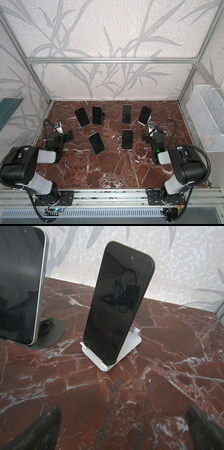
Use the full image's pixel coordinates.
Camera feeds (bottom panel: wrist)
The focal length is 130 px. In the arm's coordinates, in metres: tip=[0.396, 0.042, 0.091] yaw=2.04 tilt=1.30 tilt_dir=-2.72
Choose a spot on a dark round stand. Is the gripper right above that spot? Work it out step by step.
Dark round stand: pixel (56, 332)
Going straight down, the gripper lands at: (109, 439)
Gap right in the picture ≈ -0.114 m
Gap up in the picture ≈ 0.154 m
Picture right, in the arm's axes = (cos(yaw), sin(yaw)) = (cos(2.04), sin(2.04)) = (-0.452, 0.892)
Picture up, in the arm's axes = (-sin(yaw), cos(yaw)) = (-0.892, -0.452)
Move = gap right × picture right + gap up × picture up = -0.114 × (-0.452, 0.892) + 0.154 × (-0.892, -0.452) = (-0.086, -0.171) m
New position = tip + move = (0.396, 0.042) + (-0.086, -0.171) = (0.310, -0.129) m
Distance to move = √((-0.086)² + (-0.171)²) = 0.191 m
Lined up (within 0.02 m)? 0.191 ≥ 0.02, so no
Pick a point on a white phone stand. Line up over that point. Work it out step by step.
White phone stand: pixel (128, 346)
Going straight down, the gripper lands at: (109, 439)
Gap right in the picture ≈ 0.026 m
Gap up in the picture ≈ 0.134 m
Picture right, in the arm's axes = (cos(yaw), sin(yaw)) = (cos(2.04), sin(2.04)) = (-0.452, 0.892)
Picture up, in the arm's axes = (-sin(yaw), cos(yaw)) = (-0.892, -0.452)
Move = gap right × picture right + gap up × picture up = 0.026 × (-0.452, 0.892) + 0.134 × (-0.892, -0.452) = (-0.131, -0.037) m
New position = tip + move = (0.396, 0.042) + (-0.131, -0.037) = (0.265, 0.005) m
Distance to move = √((-0.131)² + (-0.037)²) = 0.136 m
Lined up before moving (within 0.02 m)? 0.136 ≥ 0.02, so no
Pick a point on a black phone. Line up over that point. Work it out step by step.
Black phone: pixel (117, 303)
Going straight down, the gripper lands at: (109, 439)
Gap right in the picture ≈ -0.006 m (as if seen from straight overhead; perspective puts the point's pixel right of the landing spot)
Gap up in the picture ≈ 0.114 m
Picture right, in the arm's axes = (cos(yaw), sin(yaw)) = (cos(2.04), sin(2.04)) = (-0.452, 0.892)
Picture up, in the arm's axes = (-sin(yaw), cos(yaw)) = (-0.892, -0.452)
Move = gap right × picture right + gap up × picture up = -0.006 × (-0.452, 0.892) + 0.114 × (-0.892, -0.452) = (-0.099, -0.057) m
New position = tip + move = (0.396, 0.042) + (-0.099, -0.057) = (0.297, -0.015) m
Distance to move = √((-0.099)² + (-0.057)²) = 0.114 m
Lined up before moving (within 0.02 m)? 0.114 ≥ 0.02, so no
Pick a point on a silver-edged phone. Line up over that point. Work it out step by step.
Silver-edged phone: pixel (15, 284)
Going straight down, the gripper lands at: (109, 439)
Gap right in the picture ≈ -0.145 m
Gap up in the picture ≈ 0.140 m
Picture right, in the arm's axes = (cos(yaw), sin(yaw)) = (cos(2.04), sin(2.04)) = (-0.452, 0.892)
Picture up, in the arm's axes = (-sin(yaw), cos(yaw)) = (-0.892, -0.452)
Move = gap right × picture right + gap up × picture up = -0.145 × (-0.452, 0.892) + 0.140 × (-0.892, -0.452) = (-0.059, -0.193) m
New position = tip + move = (0.396, 0.042) + (-0.059, -0.193) = (0.337, -0.151) m
Distance to move = √((-0.059)² + (-0.193)²) = 0.202 m
Lined up before moving (within 0.02 m)? 0.202 ≥ 0.02, so no
